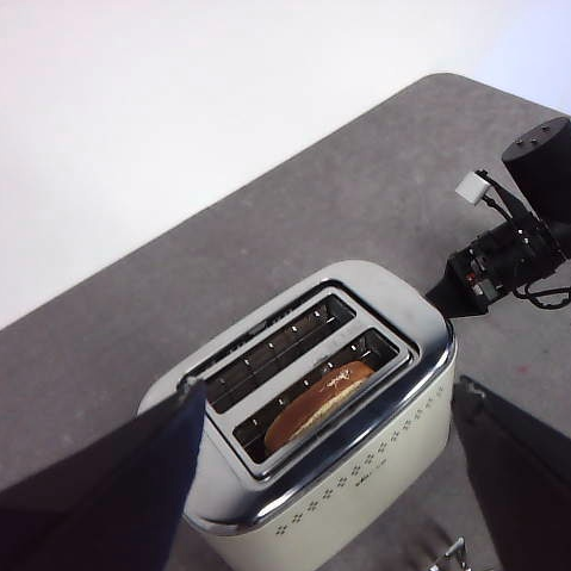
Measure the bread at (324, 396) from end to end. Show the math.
Actual size ≈ 10.1 cm
Edge pixels: (265, 444), (365, 363)
Size in the image = sqrt((365 - 265)^2 + (444 - 363)^2) = 129 px
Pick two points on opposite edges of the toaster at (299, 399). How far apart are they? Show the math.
Actual size ≈ 21.3 cm
Edge pixels: (238, 323), (386, 507)
Size in the image = sqrt((386 - 238)^2 + (507 - 323)^2) = 236 px
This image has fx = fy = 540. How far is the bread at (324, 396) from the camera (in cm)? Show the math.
Distance = focal length * actual size / size in the image = 540 * 10.1 / 129 = 42.3 cm
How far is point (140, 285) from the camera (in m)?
0.77
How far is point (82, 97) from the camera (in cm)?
66.3
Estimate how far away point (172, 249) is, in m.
0.82
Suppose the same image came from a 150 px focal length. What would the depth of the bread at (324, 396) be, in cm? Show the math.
Distance = focal length * actual size / size in the image = 150 * 10.1 / 129 = 11.7 cm
